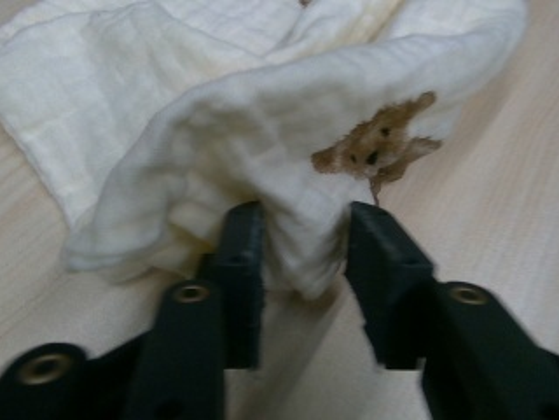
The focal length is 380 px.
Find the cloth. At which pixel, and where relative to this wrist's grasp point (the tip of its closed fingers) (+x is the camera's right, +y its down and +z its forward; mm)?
[252, 112], offset (-13, -27, -38)

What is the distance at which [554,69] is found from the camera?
163mm

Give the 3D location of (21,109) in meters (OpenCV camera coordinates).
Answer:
(-0.091, -0.035, 0.131)

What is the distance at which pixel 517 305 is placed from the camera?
119 millimetres

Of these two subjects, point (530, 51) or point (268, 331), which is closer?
point (268, 331)

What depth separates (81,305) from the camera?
4.39 inches

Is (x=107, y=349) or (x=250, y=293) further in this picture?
(x=107, y=349)

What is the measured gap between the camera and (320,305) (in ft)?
0.370

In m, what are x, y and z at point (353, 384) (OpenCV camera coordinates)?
(0.021, 0.049, 0.107)

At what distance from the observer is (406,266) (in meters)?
0.071

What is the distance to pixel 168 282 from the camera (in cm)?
10.1

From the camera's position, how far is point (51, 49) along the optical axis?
13.3 cm

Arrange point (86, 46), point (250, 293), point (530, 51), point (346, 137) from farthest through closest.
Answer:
point (530, 51) → point (86, 46) → point (346, 137) → point (250, 293)

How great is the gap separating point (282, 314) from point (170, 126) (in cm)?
6.3

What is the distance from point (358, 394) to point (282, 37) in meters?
0.138

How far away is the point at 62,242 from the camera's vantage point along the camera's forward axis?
11.9cm

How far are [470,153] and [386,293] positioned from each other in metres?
0.092
